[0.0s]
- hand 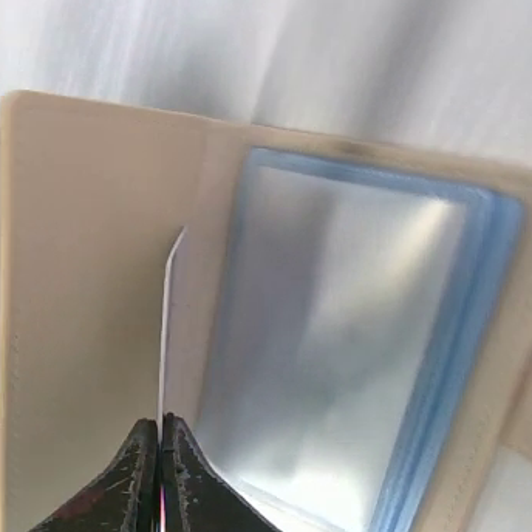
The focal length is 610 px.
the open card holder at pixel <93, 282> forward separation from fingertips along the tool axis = 2 centimeters
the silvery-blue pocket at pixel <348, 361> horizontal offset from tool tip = 5 centimeters to the right
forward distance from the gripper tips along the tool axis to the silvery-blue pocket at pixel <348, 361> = 2 centimeters
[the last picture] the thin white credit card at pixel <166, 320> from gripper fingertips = 3 centimeters
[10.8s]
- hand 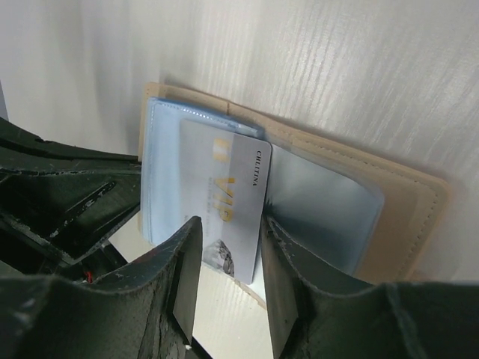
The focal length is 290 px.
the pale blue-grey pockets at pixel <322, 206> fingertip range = 5 centimeters
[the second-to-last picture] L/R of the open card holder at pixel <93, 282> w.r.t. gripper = left
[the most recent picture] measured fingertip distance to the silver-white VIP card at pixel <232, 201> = 1 centimeter
